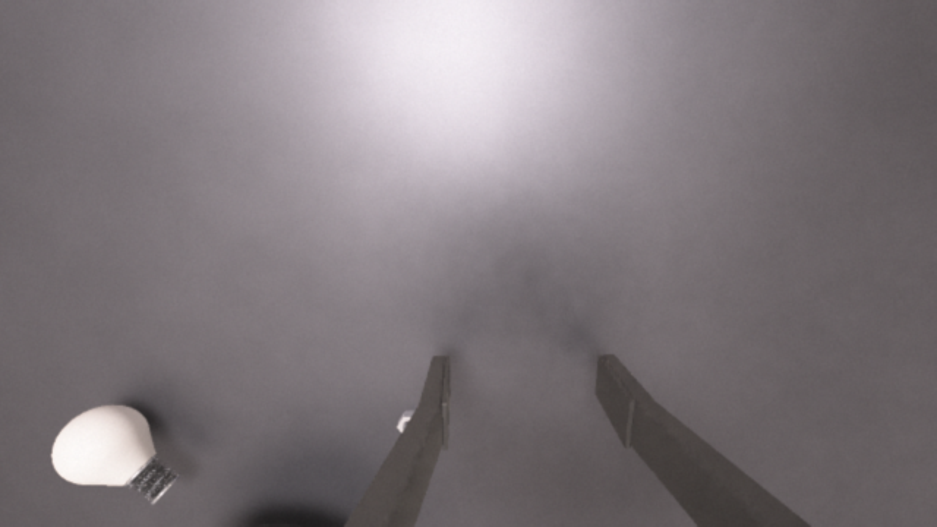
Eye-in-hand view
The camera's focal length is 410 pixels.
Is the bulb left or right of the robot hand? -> left
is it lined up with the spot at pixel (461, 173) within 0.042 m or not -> no
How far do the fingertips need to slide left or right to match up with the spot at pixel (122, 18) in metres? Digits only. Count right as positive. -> -0.14
